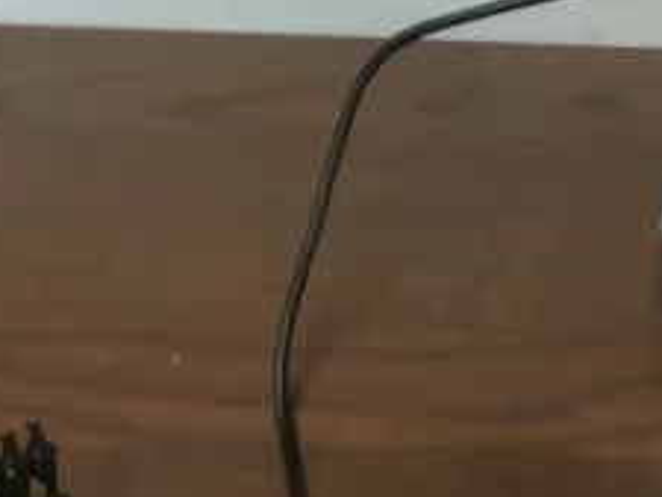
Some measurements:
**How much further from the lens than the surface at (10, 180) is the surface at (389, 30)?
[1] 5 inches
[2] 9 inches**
1

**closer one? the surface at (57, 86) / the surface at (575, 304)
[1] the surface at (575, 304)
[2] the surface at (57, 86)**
1

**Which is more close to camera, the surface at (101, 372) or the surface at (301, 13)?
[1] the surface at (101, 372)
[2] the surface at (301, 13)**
1

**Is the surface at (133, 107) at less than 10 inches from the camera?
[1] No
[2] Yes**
1

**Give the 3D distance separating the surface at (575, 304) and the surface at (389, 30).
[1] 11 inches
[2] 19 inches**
1

